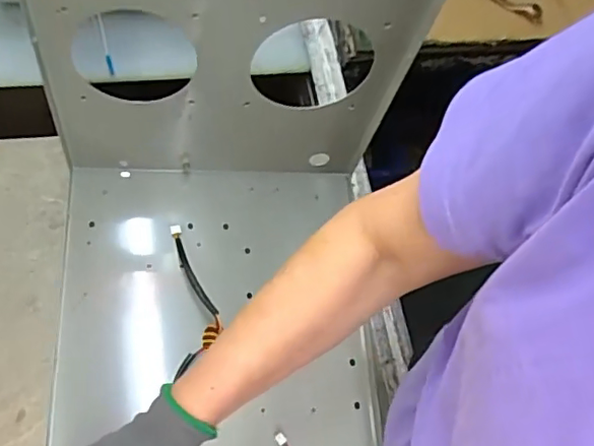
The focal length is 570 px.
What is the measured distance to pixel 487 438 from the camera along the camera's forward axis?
29.4 centimetres

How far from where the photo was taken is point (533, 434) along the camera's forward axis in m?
0.260

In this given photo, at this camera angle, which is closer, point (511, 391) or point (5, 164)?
point (511, 391)

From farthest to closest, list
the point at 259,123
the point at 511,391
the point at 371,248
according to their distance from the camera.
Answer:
the point at 259,123, the point at 371,248, the point at 511,391

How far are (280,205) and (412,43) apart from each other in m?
0.226

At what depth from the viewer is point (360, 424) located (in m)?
0.578

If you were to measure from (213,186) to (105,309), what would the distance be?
0.190m

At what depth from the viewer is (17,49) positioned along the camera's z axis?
698 millimetres

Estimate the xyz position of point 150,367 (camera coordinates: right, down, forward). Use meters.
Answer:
(-0.156, 0.153, 0.579)

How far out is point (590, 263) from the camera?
251mm

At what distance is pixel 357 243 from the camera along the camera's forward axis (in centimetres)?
38.6

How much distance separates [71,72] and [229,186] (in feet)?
0.725

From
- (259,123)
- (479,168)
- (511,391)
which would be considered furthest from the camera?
(259,123)

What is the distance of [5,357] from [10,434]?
3.09 inches

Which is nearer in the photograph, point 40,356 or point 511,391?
point 511,391

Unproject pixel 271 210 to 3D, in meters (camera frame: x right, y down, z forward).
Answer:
(-0.033, -0.012, 0.671)

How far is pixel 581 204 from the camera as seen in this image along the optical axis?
0.254m

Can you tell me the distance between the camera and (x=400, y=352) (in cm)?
63.5

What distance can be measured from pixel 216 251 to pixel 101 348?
166mm

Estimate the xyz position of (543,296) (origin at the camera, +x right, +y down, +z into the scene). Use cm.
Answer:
(10.7, 3.4, 27.0)

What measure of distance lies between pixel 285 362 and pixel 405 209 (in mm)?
127

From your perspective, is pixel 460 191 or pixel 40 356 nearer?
pixel 460 191

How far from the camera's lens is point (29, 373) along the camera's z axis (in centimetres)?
54.3
